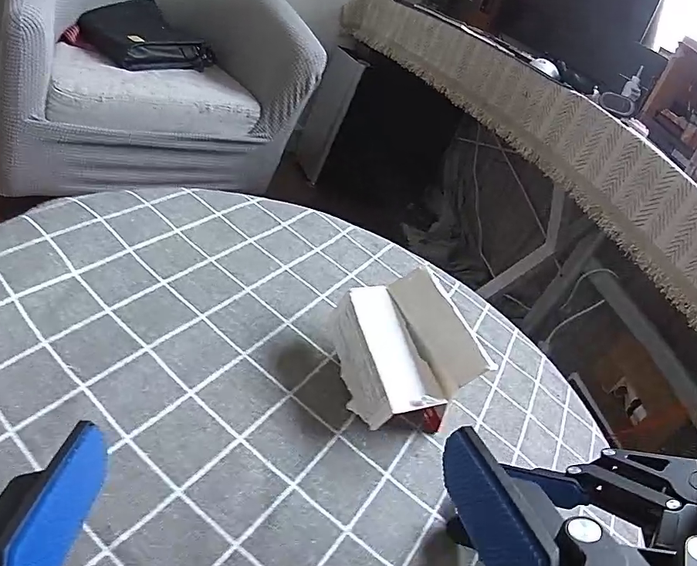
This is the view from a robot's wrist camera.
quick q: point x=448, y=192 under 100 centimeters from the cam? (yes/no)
No
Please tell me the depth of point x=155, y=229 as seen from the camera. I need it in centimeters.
About 28.4 centimeters
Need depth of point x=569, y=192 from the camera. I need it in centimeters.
About 85.0 centimeters
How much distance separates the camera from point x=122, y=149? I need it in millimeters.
About 867 millimeters
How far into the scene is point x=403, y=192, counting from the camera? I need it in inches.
About 67.8 inches
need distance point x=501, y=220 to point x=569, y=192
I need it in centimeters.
About 63.8 centimeters
